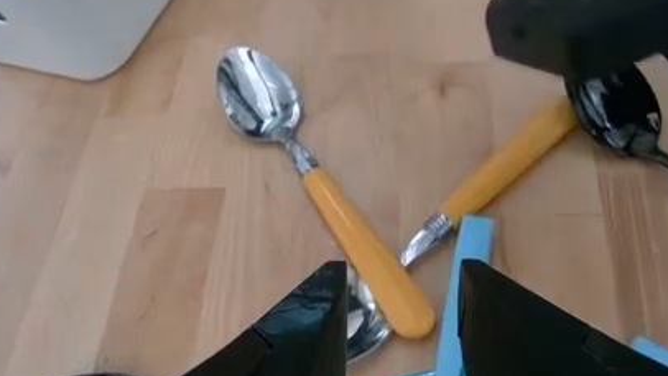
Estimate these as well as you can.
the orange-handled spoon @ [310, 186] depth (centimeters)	26.3
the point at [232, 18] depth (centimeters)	35.4
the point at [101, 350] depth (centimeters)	25.1
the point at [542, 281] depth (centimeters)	22.9
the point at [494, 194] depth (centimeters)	25.1
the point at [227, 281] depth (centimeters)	25.7
